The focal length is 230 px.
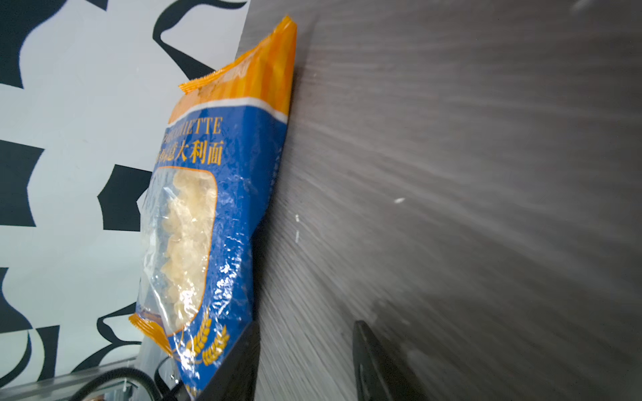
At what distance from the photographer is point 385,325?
0.310 feet

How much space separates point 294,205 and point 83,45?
31.5 centimetres

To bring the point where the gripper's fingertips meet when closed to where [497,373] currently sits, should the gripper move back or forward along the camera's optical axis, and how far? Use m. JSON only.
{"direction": "back", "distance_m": 0.027}

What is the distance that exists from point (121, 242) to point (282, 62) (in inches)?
14.59

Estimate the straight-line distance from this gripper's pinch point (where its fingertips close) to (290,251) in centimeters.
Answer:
5.8

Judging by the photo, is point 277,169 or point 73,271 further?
point 73,271

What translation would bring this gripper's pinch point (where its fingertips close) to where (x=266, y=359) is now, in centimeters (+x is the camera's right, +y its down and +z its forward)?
(-2.6, 4.9, 5.7)

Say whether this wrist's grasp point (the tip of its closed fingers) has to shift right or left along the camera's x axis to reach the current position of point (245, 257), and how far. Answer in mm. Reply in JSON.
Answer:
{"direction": "left", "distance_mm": 39}

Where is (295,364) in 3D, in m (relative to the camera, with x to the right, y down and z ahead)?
(-0.006, 0.088, 0.130)

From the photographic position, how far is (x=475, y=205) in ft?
0.250

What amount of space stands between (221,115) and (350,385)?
16.7 cm

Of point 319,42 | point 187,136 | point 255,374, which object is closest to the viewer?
point 255,374

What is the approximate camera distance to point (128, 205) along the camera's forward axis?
34.0 cm

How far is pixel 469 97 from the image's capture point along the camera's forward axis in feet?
0.267

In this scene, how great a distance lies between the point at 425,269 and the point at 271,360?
117mm

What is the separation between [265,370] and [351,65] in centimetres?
18.7

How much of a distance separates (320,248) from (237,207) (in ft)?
0.195

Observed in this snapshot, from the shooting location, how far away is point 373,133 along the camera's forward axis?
0.111 metres

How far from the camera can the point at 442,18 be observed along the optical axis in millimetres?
93

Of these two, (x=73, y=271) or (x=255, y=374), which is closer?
(x=255, y=374)

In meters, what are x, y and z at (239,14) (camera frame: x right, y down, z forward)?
(-0.096, -0.252, 0.321)

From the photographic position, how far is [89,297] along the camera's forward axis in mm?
359

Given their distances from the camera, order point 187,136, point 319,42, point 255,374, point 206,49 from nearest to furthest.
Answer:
point 255,374 < point 319,42 < point 187,136 < point 206,49

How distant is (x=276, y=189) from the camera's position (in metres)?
0.170

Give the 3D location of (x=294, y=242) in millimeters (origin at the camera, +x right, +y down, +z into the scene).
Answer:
(-8, 24, 146)

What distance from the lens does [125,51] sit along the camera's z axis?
275 mm

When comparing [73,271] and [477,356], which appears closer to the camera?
[477,356]
